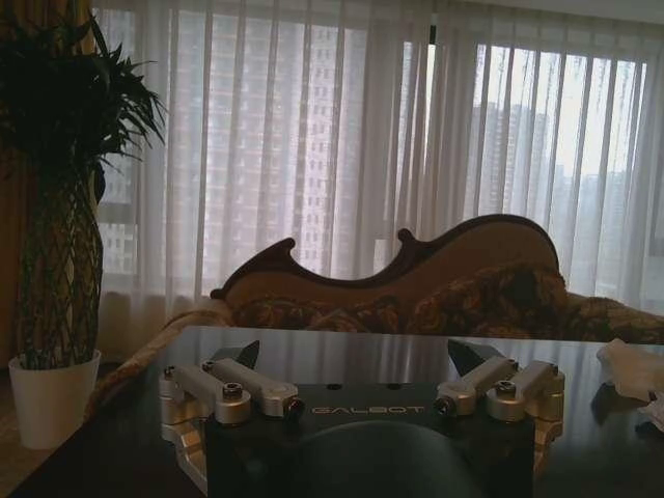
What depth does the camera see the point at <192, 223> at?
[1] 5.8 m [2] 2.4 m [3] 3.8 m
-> [2]
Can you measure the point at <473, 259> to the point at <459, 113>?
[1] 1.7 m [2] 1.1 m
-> [2]
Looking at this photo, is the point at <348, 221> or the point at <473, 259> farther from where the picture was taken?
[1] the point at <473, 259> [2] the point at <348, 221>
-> [2]
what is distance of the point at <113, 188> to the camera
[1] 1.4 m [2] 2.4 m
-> [2]
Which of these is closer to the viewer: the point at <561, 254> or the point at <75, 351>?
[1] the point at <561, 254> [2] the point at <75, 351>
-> [2]
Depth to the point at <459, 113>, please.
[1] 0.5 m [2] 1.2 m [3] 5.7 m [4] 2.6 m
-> [4]
